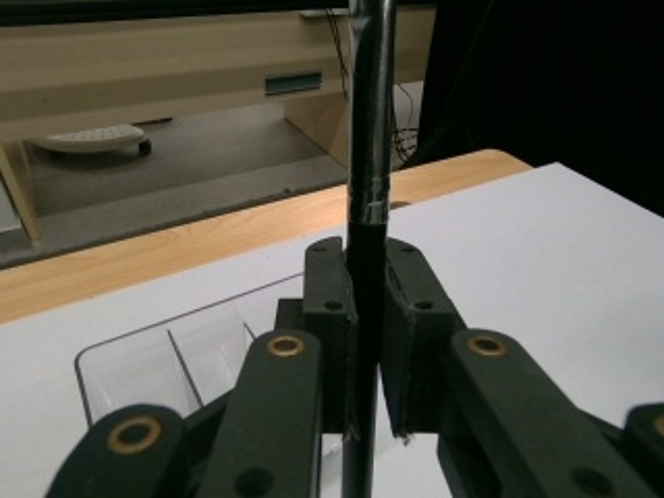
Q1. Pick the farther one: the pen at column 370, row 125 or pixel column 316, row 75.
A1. Pixel column 316, row 75, by depth.

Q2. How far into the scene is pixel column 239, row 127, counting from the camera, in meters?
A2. 2.095 m from the camera.

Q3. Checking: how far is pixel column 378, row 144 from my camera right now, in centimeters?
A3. Maybe 7.1 cm.

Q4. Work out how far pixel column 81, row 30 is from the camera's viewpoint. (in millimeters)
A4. Pixel column 81, row 30 sits about 1113 mm away.

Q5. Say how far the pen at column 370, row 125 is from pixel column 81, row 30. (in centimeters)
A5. Straight line: 134.0 cm.

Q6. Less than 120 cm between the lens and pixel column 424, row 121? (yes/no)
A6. no

